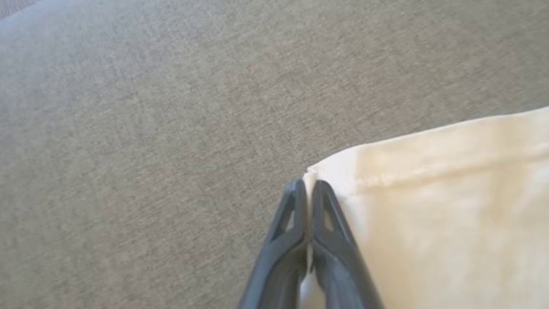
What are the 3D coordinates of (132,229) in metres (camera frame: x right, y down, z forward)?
(-0.046, 0.025, 0.108)

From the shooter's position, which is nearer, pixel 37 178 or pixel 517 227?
pixel 517 227

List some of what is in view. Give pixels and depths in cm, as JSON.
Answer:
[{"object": "white sleeve", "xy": [510, 227], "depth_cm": 9.4}]

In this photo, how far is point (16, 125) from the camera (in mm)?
127

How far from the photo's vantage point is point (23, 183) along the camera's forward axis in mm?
119

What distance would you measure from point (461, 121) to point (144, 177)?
11.1 cm

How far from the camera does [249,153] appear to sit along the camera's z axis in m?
0.111

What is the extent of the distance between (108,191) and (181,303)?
0.045 metres

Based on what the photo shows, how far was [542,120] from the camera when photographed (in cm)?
10.2

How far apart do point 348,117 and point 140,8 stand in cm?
9.8

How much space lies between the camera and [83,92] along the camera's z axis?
12.8 cm

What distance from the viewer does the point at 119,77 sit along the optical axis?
128 mm

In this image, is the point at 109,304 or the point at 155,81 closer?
the point at 109,304

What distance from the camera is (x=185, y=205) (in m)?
0.108

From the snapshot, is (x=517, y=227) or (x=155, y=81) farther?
(x=155, y=81)

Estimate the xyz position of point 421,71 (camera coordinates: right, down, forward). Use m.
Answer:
(0.054, -0.031, 0.113)

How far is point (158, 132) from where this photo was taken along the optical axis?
0.118 metres

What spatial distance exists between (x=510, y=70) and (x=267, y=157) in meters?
0.095
